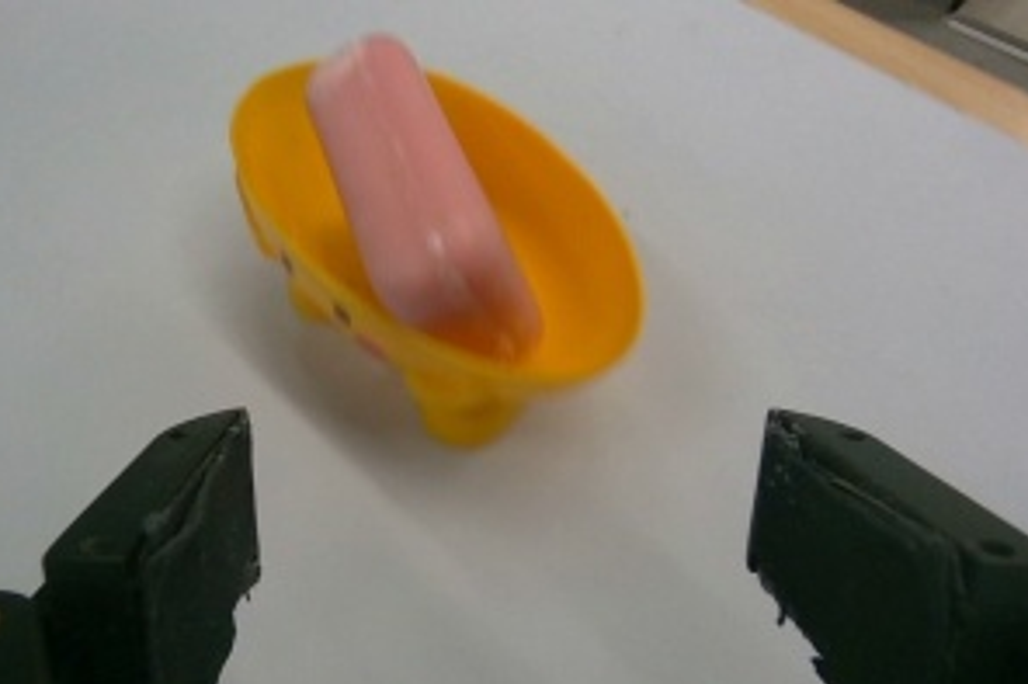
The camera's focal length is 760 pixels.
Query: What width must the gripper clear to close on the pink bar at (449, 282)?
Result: 0.029 m
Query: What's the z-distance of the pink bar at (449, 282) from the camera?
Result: 0.157 m
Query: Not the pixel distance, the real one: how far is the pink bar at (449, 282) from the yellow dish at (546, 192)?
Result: 0.061 m
